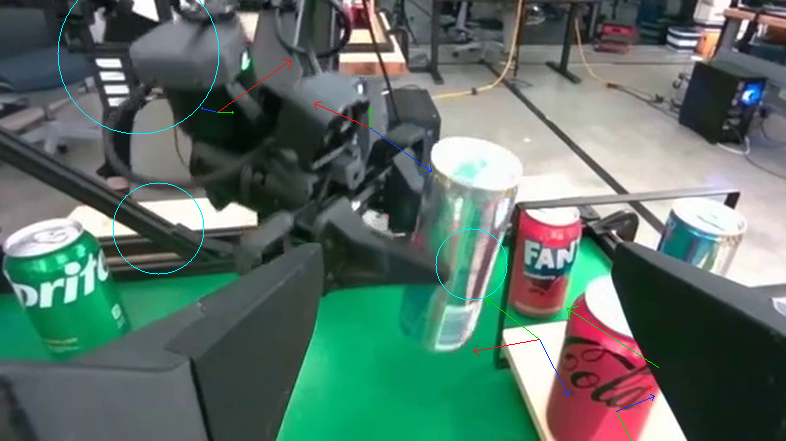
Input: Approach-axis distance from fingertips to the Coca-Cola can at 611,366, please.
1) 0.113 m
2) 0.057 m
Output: 1)
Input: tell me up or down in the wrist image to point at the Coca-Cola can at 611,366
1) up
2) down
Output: 2)
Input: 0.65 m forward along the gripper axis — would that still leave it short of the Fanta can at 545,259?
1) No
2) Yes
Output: 1)
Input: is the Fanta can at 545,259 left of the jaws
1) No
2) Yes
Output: 1)
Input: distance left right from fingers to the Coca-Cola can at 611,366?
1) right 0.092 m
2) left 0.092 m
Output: 1)
